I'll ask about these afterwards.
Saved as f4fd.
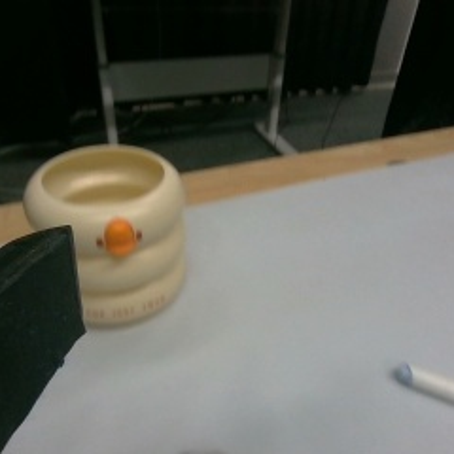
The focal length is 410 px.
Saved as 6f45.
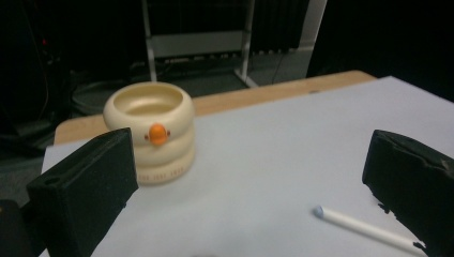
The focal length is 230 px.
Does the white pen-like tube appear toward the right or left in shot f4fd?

Right

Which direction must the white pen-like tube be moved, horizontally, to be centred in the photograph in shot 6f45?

Left

